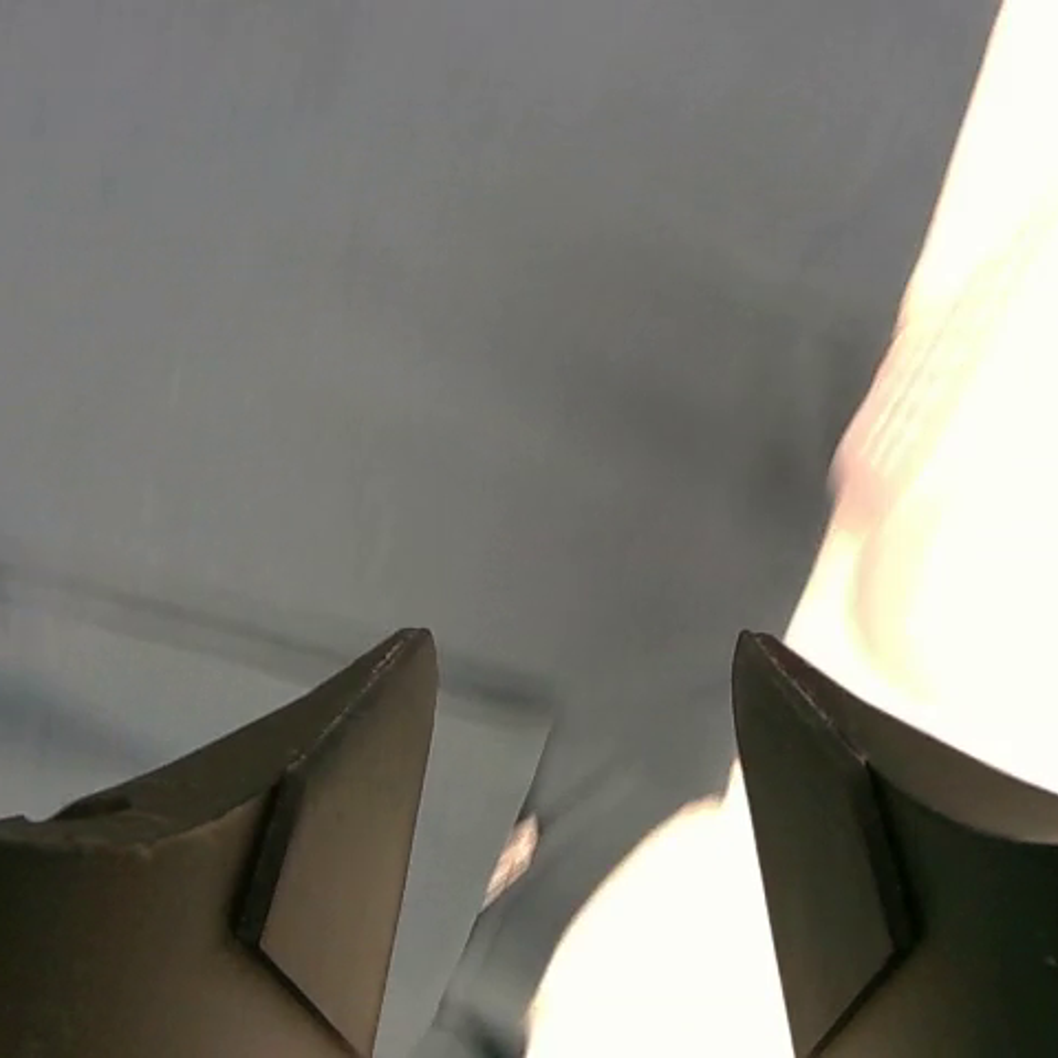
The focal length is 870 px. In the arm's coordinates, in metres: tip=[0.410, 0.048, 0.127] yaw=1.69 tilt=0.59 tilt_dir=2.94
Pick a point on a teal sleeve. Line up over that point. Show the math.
Teal sleeve: at (435, 287)
Going straight down, the gripper lands at: (505, 477)
Offset right in the picture ≈ -0.017 m
Offset up in the picture ≈ 0.056 m
Picture right, in the arm's axes = (cos(yaw), sin(yaw)) = (cos(1.69), sin(1.69)) = (-0.119, 0.993)
Picture up, in the arm's axes = (-sin(yaw), cos(yaw)) = (-0.993, -0.119)
Move = offset right × picture right + offset up × picture up = -0.017 × (-0.119, 0.993) + 0.056 × (-0.993, -0.119) = (-0.054, -0.024) m
Target = tip + move = (0.410, 0.048) + (-0.054, -0.024) = (0.356, 0.024) m
Distance to move = √((-0.054)² + (-0.024)²) = 0.059 m
Already lined up (within 0.02 m)? 0.059 ≥ 0.02, so no
